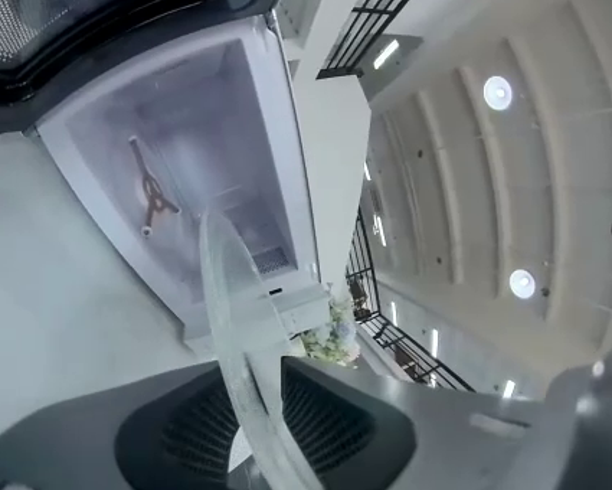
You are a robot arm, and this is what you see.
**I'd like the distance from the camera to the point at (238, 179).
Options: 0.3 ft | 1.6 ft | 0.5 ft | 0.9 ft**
1.6 ft

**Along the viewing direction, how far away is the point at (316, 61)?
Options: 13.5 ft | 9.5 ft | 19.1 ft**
9.5 ft

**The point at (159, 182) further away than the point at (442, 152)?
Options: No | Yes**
No

